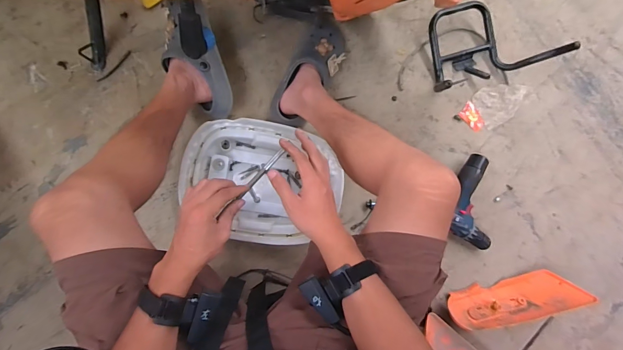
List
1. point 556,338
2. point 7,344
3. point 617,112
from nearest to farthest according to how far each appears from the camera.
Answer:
point 7,344 < point 556,338 < point 617,112

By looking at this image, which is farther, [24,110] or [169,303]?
[24,110]

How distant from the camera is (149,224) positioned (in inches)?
28.69

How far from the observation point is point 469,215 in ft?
2.641

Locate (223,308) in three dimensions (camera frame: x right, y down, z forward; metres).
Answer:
(-0.136, 0.207, 0.506)

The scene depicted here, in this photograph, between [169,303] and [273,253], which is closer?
[169,303]

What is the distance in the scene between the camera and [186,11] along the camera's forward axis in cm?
39.9

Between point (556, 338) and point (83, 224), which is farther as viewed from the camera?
point (556, 338)

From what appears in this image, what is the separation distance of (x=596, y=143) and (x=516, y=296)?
48.1 cm

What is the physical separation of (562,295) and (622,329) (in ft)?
0.811

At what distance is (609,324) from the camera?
2.860 feet

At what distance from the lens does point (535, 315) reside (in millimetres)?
793

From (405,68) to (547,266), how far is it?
2.075 ft

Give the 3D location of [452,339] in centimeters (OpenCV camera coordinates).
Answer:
(33.0, 38.8, 77.5)

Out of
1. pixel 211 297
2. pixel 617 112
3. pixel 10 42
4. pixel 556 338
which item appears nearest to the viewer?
pixel 211 297

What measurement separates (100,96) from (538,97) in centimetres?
109.0

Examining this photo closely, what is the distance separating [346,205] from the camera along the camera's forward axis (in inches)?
32.49

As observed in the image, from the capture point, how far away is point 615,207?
3.012 feet

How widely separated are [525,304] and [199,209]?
816mm

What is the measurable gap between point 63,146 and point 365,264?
27.14 inches

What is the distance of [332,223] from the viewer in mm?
466

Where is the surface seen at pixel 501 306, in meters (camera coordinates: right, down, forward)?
(0.458, 0.319, 0.802)

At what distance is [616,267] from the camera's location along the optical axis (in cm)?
89.5
